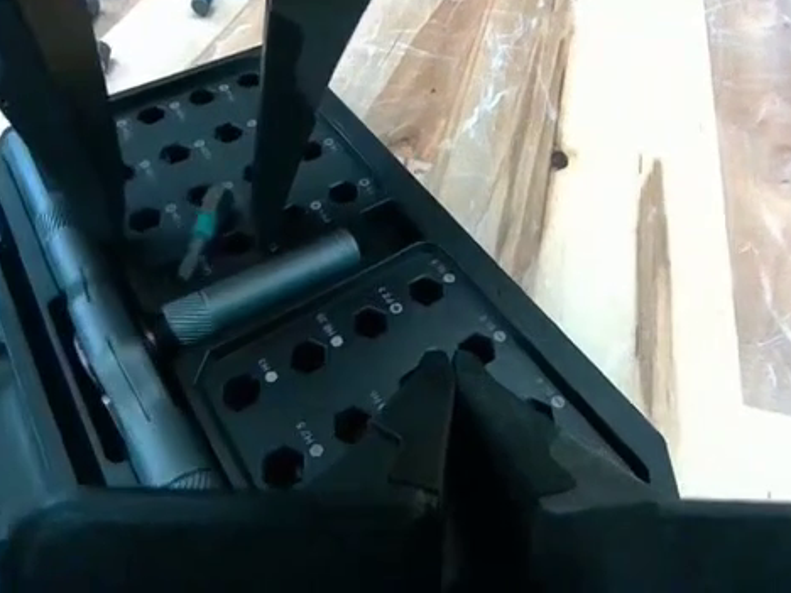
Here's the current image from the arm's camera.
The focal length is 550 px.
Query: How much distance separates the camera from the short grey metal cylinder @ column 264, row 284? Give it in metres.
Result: Estimated at 0.117 metres.
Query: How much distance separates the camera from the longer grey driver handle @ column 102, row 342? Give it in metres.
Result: Estimated at 0.109 metres.
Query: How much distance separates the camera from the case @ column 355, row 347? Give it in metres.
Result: Estimated at 0.114 metres.
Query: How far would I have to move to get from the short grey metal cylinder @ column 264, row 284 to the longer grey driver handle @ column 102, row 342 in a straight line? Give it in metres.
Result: That's roughly 0.034 metres.
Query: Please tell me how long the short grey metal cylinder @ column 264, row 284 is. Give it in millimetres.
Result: About 44 millimetres.
